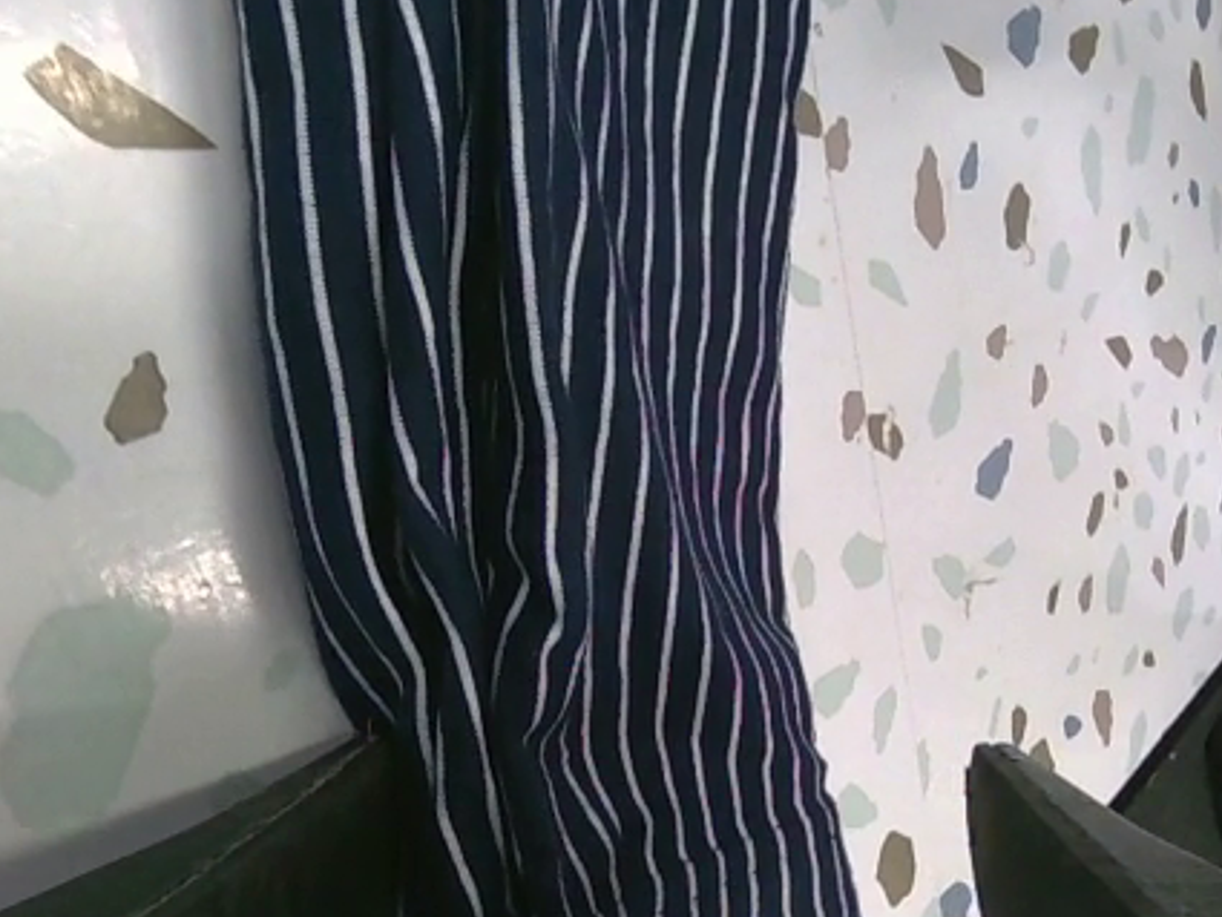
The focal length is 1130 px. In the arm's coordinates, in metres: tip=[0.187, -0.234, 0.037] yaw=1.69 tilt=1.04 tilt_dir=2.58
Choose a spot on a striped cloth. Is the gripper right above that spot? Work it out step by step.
Striped cloth: at (524, 87)
Going straight down, the gripper lands at: (606, 749)
Gap right in the image ≈ -0.014 m
Gap up in the image ≈ 0.085 m
Image right, in the arm's axes = (cos(yaw), sin(yaw)) = (cos(1.69), sin(1.69)) = (-0.119, 0.993)
Image up, in the arm's axes = (-sin(yaw), cos(yaw)) = (-0.993, -0.119)
Move = gap right × image right + gap up × image up = -0.014 × (-0.119, 0.993) + 0.085 × (-0.993, -0.119) = (-0.083, -0.024) m
Target = tip + move = (0.187, -0.234) + (-0.083, -0.024) = (0.104, -0.258) m
Distance to move = √((-0.083)² + (-0.024)²) = 0.086 m
Lined up (within 0.02 m)? 0.086 ≥ 0.02, so no
